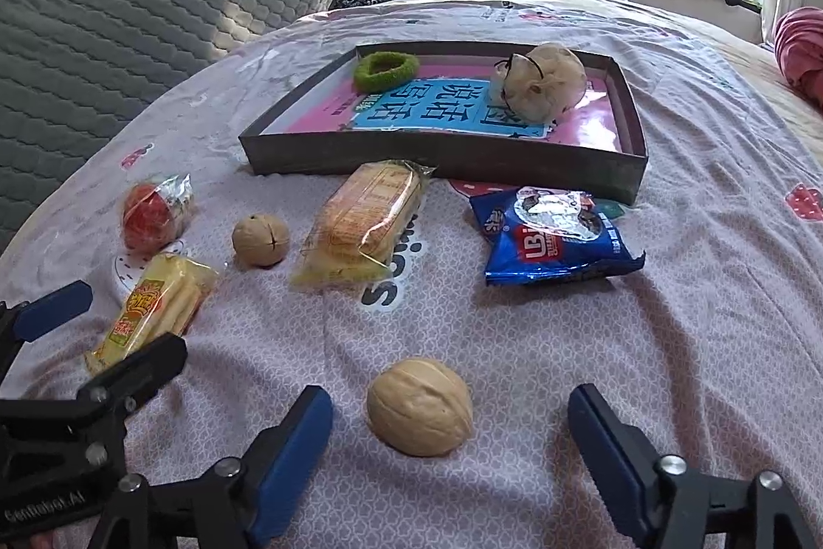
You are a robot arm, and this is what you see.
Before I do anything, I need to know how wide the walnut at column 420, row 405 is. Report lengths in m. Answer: 0.034 metres wide.
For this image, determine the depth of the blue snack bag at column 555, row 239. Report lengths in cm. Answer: Approximately 15.4 centimetres.
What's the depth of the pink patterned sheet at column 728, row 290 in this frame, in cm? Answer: Roughly 15.5 centimetres from the viewpoint.
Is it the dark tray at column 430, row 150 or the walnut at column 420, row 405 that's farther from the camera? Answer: Probably the dark tray.
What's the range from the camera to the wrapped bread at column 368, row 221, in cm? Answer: It's about 16.9 centimetres away.
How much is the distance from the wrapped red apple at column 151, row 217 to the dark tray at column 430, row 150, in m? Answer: That's roughly 0.194 metres.
